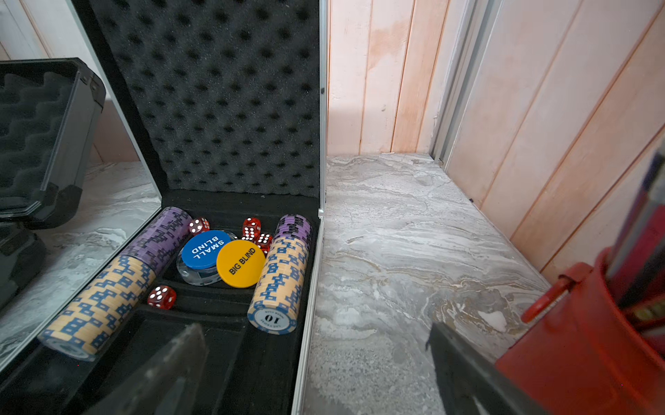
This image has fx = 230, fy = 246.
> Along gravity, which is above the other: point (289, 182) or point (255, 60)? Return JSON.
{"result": "point (255, 60)"}
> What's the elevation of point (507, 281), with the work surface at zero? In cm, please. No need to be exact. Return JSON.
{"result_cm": 0}
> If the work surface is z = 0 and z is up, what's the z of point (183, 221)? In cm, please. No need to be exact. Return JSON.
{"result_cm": 4}
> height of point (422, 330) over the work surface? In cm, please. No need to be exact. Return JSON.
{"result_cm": 0}
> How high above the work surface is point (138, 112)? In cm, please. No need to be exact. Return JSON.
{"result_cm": 14}
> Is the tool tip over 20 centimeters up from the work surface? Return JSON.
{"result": false}
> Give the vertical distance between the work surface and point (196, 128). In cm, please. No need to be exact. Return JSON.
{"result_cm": 12}
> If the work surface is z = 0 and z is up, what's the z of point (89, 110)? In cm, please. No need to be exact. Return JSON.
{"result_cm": 12}
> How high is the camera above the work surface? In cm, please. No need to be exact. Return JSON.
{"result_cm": 21}
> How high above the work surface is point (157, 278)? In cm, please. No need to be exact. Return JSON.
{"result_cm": 3}
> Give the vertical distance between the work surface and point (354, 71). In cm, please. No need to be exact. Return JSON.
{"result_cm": 14}
